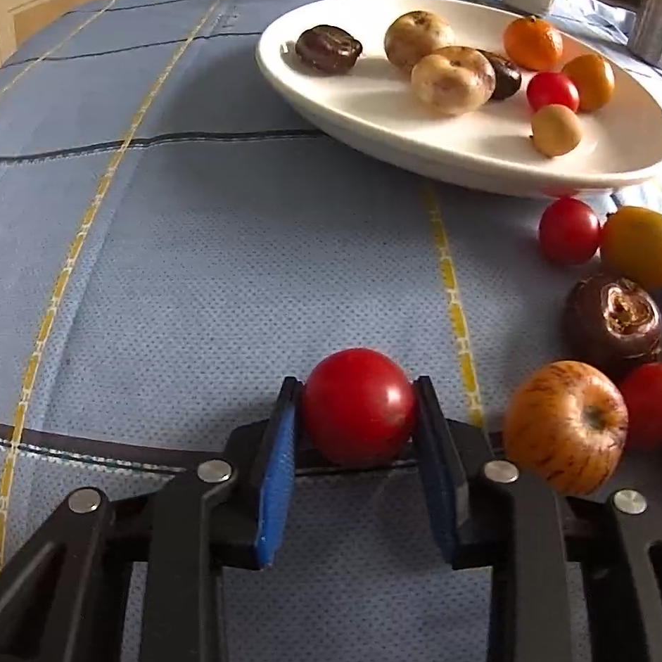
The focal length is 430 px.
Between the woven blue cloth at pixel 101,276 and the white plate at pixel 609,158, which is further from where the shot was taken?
I think the white plate.
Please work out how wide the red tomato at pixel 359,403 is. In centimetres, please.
Around 2.8 cm across.
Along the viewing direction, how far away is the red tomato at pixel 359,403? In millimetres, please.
That's 101 mm.
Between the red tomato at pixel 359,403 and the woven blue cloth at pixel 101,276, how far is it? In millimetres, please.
That's roughly 120 mm.
